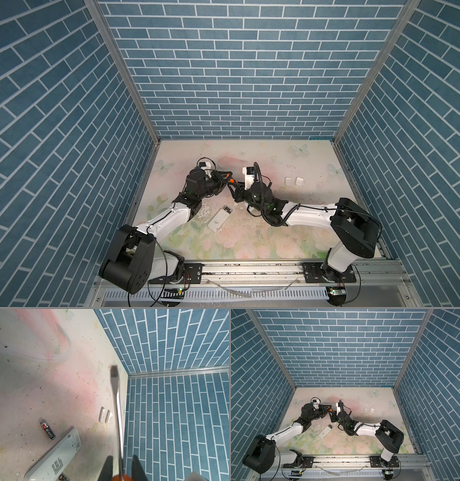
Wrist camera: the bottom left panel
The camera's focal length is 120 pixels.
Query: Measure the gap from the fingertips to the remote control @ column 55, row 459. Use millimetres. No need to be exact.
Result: 204 millimetres
